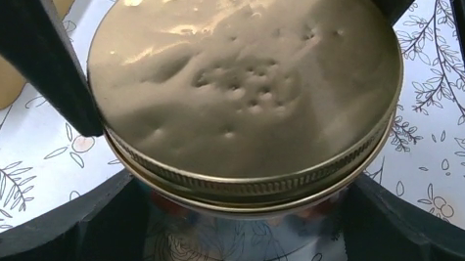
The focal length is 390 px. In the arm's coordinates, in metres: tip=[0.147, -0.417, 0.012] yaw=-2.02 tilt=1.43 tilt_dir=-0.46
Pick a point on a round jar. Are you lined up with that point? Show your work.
Round jar: pixel (237, 242)
Spot straight below the gripper: (245, 173)
Error right in the image ~ -0.003 m
Error up in the image ~ -0.033 m
Image right, in the arm's axes = (cos(yaw), sin(yaw)) = (cos(-2.02), sin(-2.02)) = (-0.434, -0.901)
Image up, in the arm's axes = (-sin(yaw), cos(yaw)) = (0.901, -0.434)
Move = error right * image right + error up * image up = -0.003 * (-0.434, -0.901) + (-0.033) * (0.901, -0.434) = (-0.028, 0.017) m
New position = tip + move = (0.147, -0.417) + (-0.028, 0.017) = (0.119, -0.400) m
Length of the move = sqrt((-0.028)**2 + 0.017**2) = 0.033 m
Lined up (within 0.02 m)? 0.033 >= 0.02, so no
